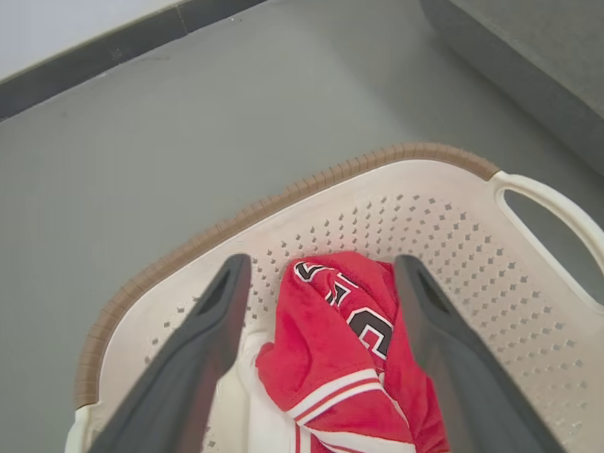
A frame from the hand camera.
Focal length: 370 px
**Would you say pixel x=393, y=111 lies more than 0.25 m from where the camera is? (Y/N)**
Y.

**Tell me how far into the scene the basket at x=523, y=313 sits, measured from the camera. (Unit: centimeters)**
About 25.8 cm.

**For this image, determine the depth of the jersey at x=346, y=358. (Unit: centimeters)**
About 26.7 cm.

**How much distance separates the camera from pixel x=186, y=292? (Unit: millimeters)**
About 264 mm.

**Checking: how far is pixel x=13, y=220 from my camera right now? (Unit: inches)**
About 19.7 in.

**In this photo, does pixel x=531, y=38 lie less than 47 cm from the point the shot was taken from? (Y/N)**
Y.

